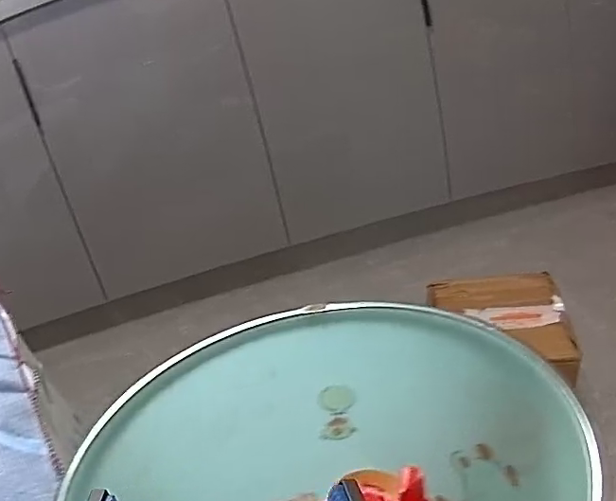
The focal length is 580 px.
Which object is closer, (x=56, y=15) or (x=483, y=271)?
(x=56, y=15)

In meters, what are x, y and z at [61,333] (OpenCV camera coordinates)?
(-0.564, 0.181, 1.246)

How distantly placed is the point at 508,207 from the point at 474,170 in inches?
6.00

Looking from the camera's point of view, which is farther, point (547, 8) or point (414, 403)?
point (547, 8)

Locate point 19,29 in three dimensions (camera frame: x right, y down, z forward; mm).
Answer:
(-526, -447, 971)

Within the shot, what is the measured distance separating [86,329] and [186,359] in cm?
107.8

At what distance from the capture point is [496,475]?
0.281 m

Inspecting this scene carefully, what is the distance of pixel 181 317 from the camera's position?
1278 millimetres

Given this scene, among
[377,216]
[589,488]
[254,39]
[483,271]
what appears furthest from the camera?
[377,216]

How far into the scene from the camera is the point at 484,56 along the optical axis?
4.104 ft

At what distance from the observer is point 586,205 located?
1423 mm

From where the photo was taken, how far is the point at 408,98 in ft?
4.089

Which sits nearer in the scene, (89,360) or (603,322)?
(603,322)

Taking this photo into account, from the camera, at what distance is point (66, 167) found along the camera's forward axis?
43.48 inches

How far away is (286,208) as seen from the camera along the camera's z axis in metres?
1.277

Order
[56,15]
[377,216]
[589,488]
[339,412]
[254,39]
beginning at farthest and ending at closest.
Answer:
1. [377,216]
2. [254,39]
3. [56,15]
4. [339,412]
5. [589,488]

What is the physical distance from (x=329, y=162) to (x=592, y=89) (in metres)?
0.743

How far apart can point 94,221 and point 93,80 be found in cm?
29.8

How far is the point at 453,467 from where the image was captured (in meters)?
0.309

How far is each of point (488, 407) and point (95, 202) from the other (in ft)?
3.399

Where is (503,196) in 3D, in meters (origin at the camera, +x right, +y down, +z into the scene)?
(0.493, -0.147, 1.415)

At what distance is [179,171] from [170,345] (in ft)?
1.190

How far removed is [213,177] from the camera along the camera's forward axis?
120.4cm
